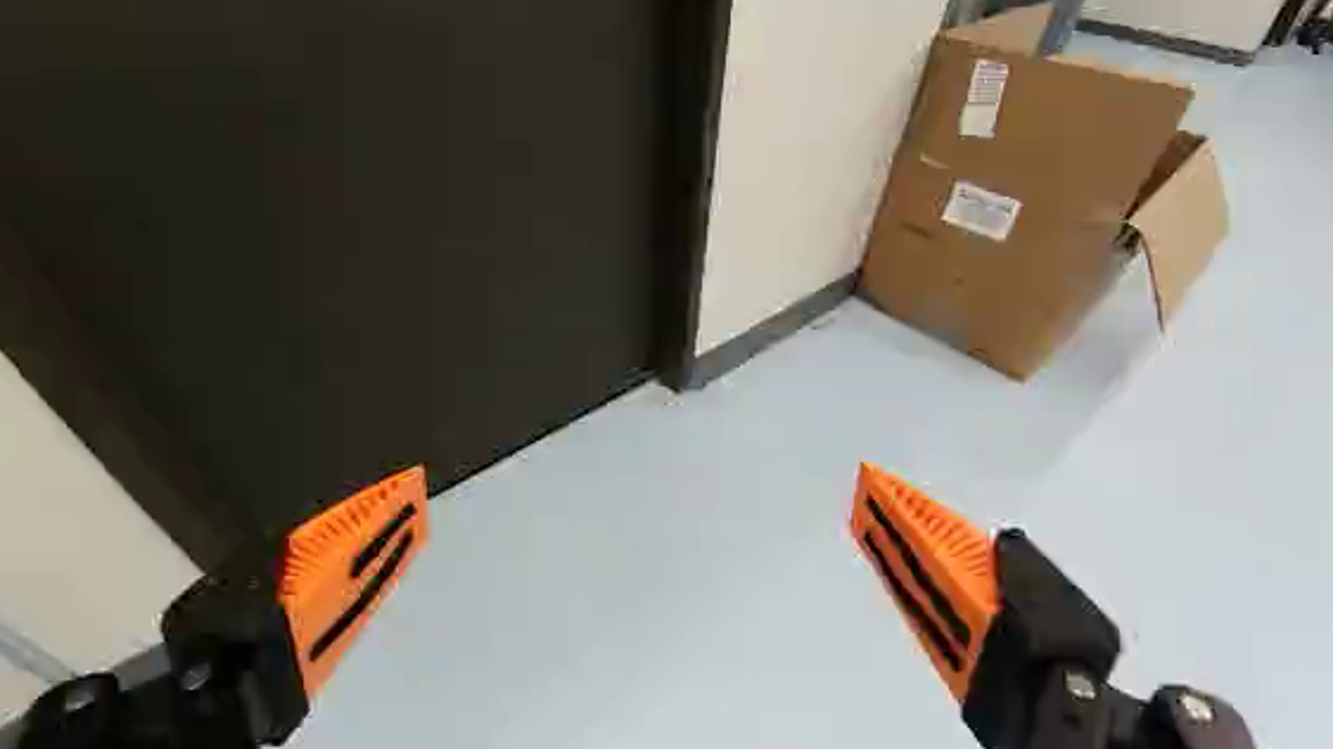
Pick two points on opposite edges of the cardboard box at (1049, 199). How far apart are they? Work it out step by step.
True size ≈ 74.2 cm
Edges: (910, 129), (1196, 273)
Size in pixels = √((1196 - 910)² + (273 - 129)²) = 320 px
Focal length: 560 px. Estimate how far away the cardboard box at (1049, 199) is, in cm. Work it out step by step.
Distance = focal length · true size / size in pixels = 560 · 74.2 / 320 = 129.8 cm
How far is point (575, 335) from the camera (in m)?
1.20
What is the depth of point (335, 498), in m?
1.04
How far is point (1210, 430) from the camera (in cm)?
130.3
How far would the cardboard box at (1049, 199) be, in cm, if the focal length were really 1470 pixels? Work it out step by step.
Distance = focal length · true size / size in pixels = 1470 · 74.2 / 320 = 340.9 cm
